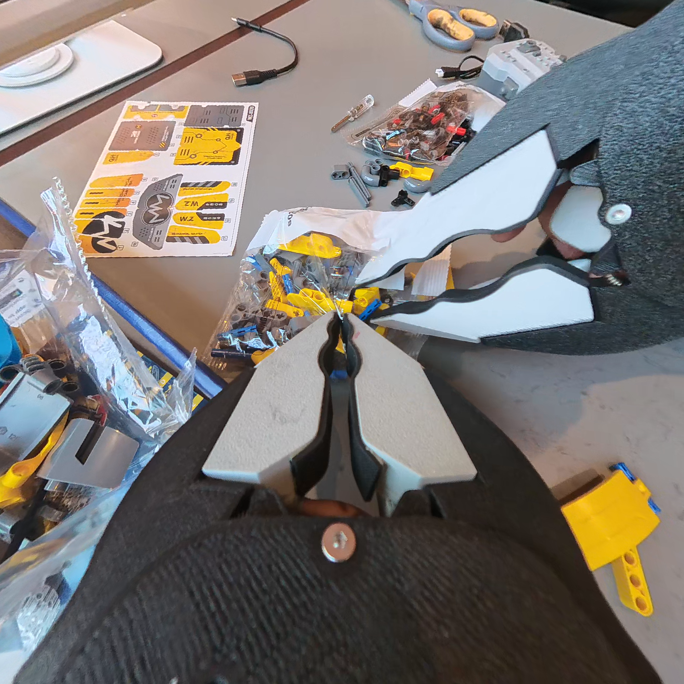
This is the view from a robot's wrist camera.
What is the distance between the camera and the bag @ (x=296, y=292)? 16.9 cm or so.
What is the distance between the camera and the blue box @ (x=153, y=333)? 11.8 cm or so.
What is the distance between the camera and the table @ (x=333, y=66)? 31.2 cm or so.
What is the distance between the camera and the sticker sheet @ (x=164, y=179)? 23.8 cm or so.
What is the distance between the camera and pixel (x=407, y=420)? 7.7 cm or so.
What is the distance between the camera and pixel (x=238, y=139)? 26.0 cm or so.
